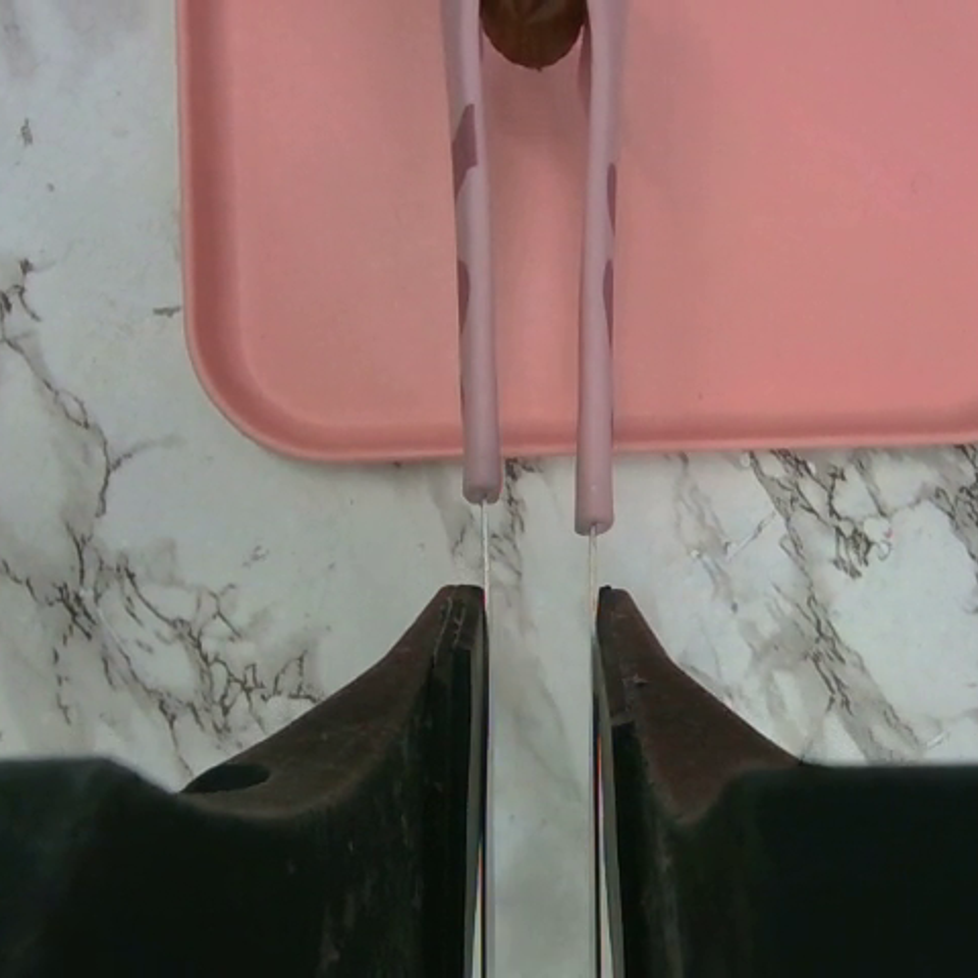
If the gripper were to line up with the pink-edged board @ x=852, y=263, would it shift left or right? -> For the pink-edged board @ x=852, y=263, it's right.
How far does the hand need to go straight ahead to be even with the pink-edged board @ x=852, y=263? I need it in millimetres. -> 111 mm or so.
